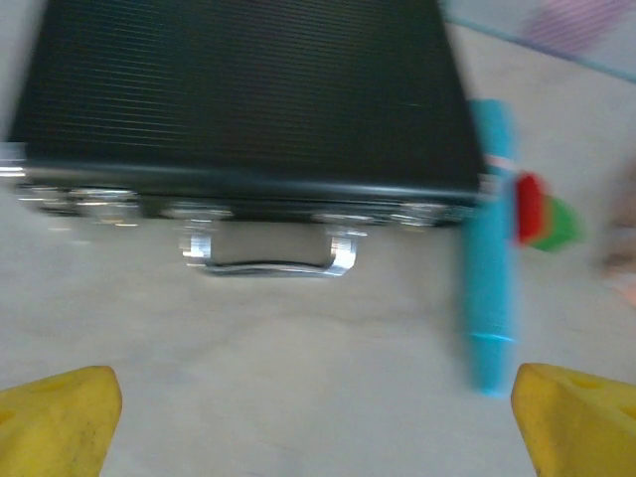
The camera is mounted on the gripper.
1. Determine whether the blue pen at <492, 258> is positioned to the right of the gripper in the frame.
yep
2. Forward distance along the gripper's pointing direction, fingertips to the blue pen at <492, 258>?
approx. 6.8 inches
